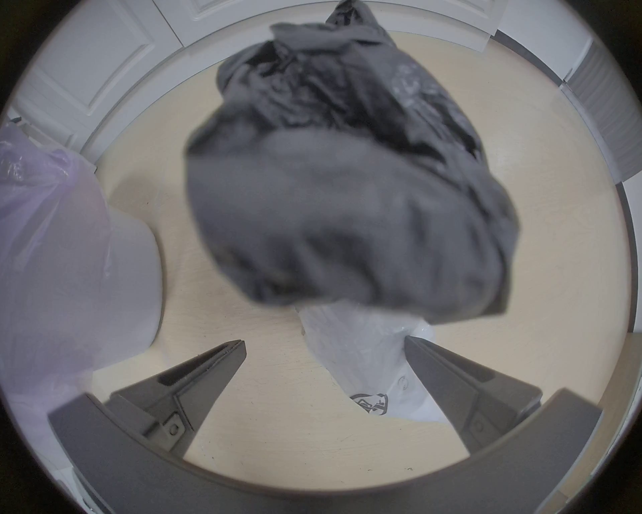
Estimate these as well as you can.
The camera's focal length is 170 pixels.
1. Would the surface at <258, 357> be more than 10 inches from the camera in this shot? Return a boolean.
False
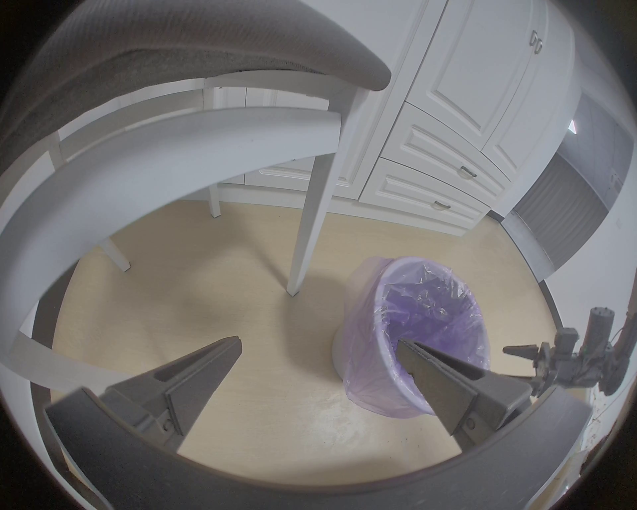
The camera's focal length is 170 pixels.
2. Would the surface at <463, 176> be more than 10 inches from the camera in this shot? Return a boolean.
True
